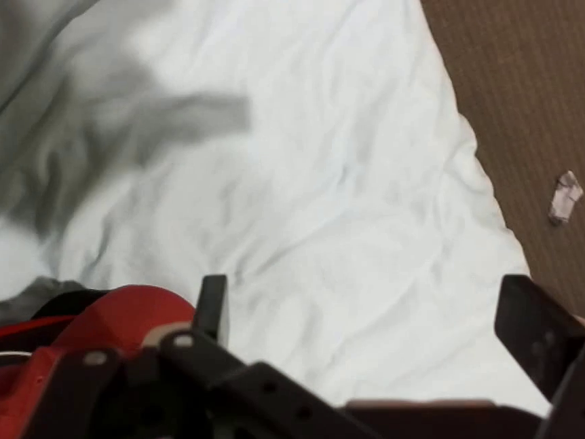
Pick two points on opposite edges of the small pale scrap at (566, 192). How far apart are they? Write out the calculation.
Physical size ≈ 16.5 cm
Opposite edges: (551, 222), (576, 176)
Size in the image = √((576 - 551)² + (222 - 176)²) = 52 px
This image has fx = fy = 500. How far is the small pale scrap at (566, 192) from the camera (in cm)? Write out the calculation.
Distance from the camera = focal length × physical size / size in the image = 500 × 16.5 / 52 = 158.7 cm
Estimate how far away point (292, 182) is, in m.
0.49
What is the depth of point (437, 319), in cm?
57.7
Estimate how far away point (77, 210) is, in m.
0.43
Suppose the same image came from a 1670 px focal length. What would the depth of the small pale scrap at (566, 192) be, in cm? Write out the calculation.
Distance from the camera = focal length × physical size / size in the image = 1670 × 16.5 / 52 = 529.9 cm
